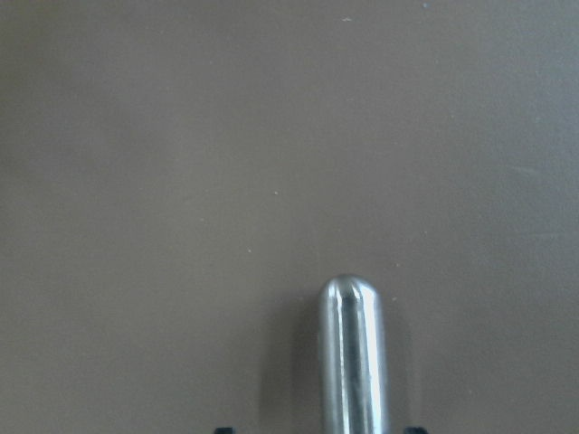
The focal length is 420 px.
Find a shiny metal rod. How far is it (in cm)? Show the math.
Position in the image: (353, 354)
Endpoints: (319, 356), (384, 353)
Apparent size = sqrt((384 - 319)**2 + (356 - 353)**2) = 65 px
Actual size ~ 2.5 cm
Depth = focal length * actual size / apparent size = 420 * 2.5 / 65 = 16.2 cm
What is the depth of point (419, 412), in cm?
16.1
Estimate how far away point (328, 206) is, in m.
0.176
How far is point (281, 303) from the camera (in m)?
0.171
